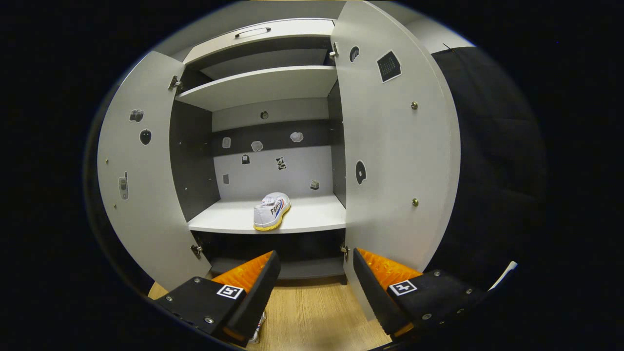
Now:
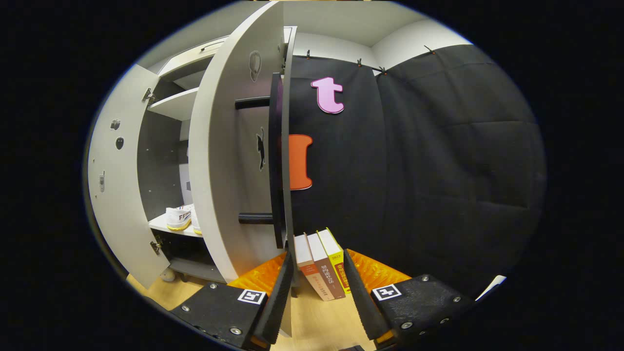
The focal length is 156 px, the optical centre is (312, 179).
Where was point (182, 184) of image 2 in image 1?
[217, 178]
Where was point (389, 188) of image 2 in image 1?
hidden
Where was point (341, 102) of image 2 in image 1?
hidden
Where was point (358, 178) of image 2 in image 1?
hidden
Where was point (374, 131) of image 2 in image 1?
hidden
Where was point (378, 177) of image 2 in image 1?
hidden
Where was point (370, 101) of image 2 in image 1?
hidden
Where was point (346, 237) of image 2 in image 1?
hidden
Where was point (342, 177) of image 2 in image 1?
hidden
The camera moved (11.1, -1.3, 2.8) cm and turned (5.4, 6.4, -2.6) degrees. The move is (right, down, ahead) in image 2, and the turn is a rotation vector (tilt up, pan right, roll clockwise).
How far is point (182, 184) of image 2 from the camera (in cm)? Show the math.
Match in image 1: (217, 178)
Lens distortion: too large to triangulate
Depth by eye ≈ 48.3 cm
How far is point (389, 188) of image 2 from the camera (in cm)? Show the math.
Match in image 1: hidden, so can't triangulate
Depth by eye ≈ 88.3 cm
